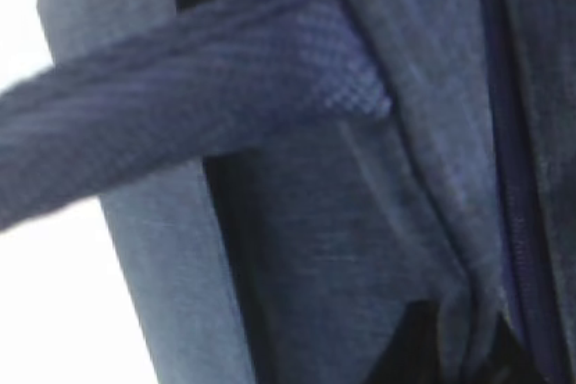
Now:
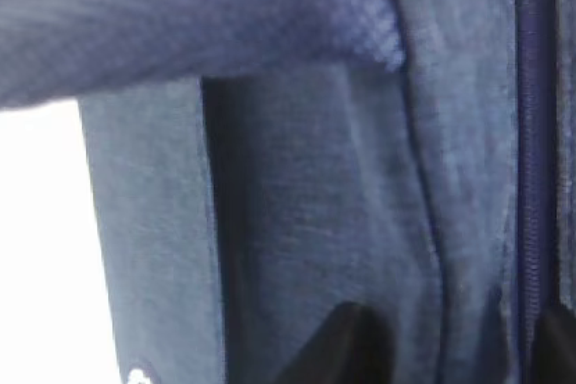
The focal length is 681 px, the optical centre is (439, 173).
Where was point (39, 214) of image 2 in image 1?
[89, 278]
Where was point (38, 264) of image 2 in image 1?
[96, 324]
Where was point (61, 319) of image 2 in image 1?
[126, 372]
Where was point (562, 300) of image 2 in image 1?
[556, 275]
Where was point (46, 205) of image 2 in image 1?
[94, 270]
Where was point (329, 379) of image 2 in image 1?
on the gripper
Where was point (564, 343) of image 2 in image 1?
on the gripper
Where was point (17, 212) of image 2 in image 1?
[69, 281]
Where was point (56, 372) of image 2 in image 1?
out of view
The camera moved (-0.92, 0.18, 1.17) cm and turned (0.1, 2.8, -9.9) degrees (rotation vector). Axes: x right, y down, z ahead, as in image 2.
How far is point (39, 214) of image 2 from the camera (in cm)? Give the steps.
Same point in image 1: (89, 278)
Lens distortion: small
Corrected for the turn = (89, 278) rotated by (-0.1, -2.8, 9.9) degrees = (32, 216)
Shift in x = 32 − 39 = -7 px, too small to triangulate
Estimated depth ≈ 24.8 cm
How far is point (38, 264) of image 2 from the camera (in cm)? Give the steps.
Same point in image 1: (96, 324)
Lens distortion: small
Corrected for the turn = (96, 324) rotated by (-0.1, -2.8, 9.9) degrees = (31, 264)
Shift in x = 31 − 38 = -7 px, too small to triangulate
Estimated depth ≈ 25.0 cm
